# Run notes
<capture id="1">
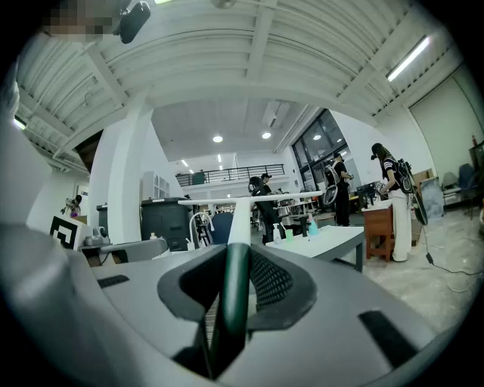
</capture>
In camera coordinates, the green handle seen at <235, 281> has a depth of 0.3 feet.
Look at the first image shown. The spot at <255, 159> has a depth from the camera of 22.1 feet.
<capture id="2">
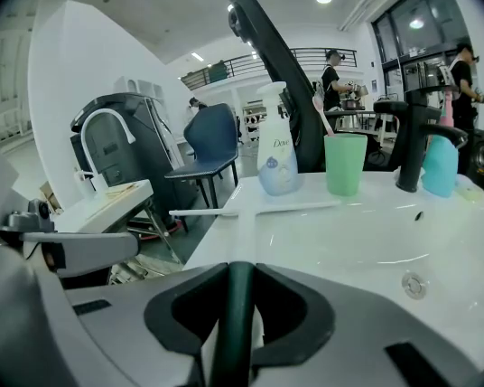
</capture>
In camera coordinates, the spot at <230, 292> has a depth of 0.3 feet.
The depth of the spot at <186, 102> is 10.0 feet.
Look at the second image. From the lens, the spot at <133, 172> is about 2.3 feet away.
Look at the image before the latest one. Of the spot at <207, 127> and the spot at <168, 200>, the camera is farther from the spot at <207, 127>.
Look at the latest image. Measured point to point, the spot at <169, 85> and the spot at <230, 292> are 12.2 feet apart.
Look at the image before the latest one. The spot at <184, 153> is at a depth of 19.4 feet.
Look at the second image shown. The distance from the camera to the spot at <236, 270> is 0.3 feet.
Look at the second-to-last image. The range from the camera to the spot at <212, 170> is 20.7 feet.
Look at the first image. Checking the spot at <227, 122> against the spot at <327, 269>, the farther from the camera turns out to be the spot at <227, 122>.
